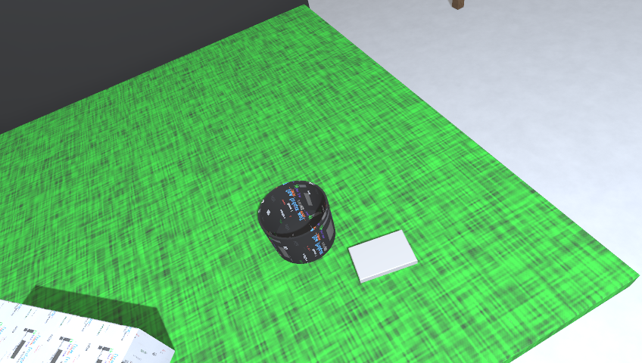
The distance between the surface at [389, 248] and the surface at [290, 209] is 14.6 centimeters.
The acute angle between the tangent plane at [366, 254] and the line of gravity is 90°.
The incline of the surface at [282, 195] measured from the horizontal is 88°.
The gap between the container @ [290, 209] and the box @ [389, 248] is 2.4 centimeters.
